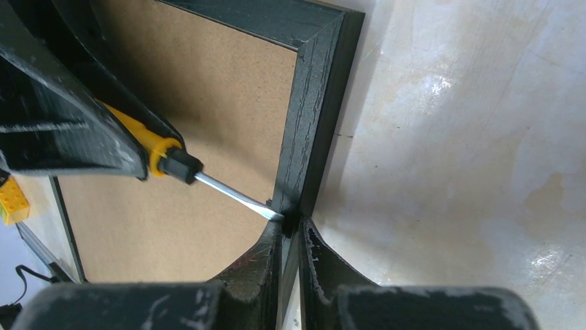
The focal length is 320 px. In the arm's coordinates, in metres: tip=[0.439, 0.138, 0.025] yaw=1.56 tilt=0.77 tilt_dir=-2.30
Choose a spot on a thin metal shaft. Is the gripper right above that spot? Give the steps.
Thin metal shaft: pixel (266, 212)
Going straight down, the gripper lands at: (302, 214)
Error right in the image ≈ -0.008 m
Error up in the image ≈ 0.007 m
Image right, in the arm's axes = (cos(yaw), sin(yaw)) = (cos(1.56), sin(1.56)) = (0.011, 1.000)
Image up, in the arm's axes = (-sin(yaw), cos(yaw)) = (-1.000, 0.011)
Move = error right * image right + error up * image up = -0.008 * (0.011, 1.000) + 0.007 * (-1.000, 0.011) = (-0.007, -0.008) m
Goal = tip + move = (0.439, 0.138) + (-0.007, -0.008) = (0.432, 0.130) m
Distance to move = sqrt((-0.007)^2 + (-0.008)^2) = 0.011 m
Lined up (within 0.02 m)? 0.011 < 0.02, so yes
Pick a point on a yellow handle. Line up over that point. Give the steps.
Yellow handle: pixel (157, 144)
Going straight down, the gripper lands at: (302, 214)
Error right in the image ≈ -0.054 m
Error up in the image ≈ 0.035 m
Image right, in the arm's axes = (cos(yaw), sin(yaw)) = (cos(1.56), sin(1.56)) = (0.011, 1.000)
Image up, in the arm's axes = (-sin(yaw), cos(yaw)) = (-1.000, 0.011)
Move = error right * image right + error up * image up = -0.054 * (0.011, 1.000) + 0.035 * (-1.000, 0.011) = (-0.036, -0.054) m
Goal = tip + move = (0.439, 0.138) + (-0.036, -0.054) = (0.403, 0.084) m
Distance to move = sqrt((-0.036)^2 + (-0.054)^2) = 0.065 m
Lined up to begin with (within 0.02 m)? 0.065 >= 0.02, so no
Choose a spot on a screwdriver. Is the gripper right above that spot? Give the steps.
Screwdriver: pixel (171, 162)
Going straight down, the gripper lands at: (302, 214)
Error right in the image ≈ -0.047 m
Error up in the image ≈ 0.027 m
Image right, in the arm's axes = (cos(yaw), sin(yaw)) = (cos(1.56), sin(1.56)) = (0.011, 1.000)
Image up, in the arm's axes = (-sin(yaw), cos(yaw)) = (-1.000, 0.011)
Move = error right * image right + error up * image up = -0.047 * (0.011, 1.000) + 0.027 * (-1.000, 0.011) = (-0.028, -0.047) m
Goal = tip + move = (0.439, 0.138) + (-0.028, -0.047) = (0.411, 0.091) m
Distance to move = sqrt((-0.028)^2 + (-0.047)^2) = 0.055 m
Lined up (within 0.02 m)? 0.055 >= 0.02, so no
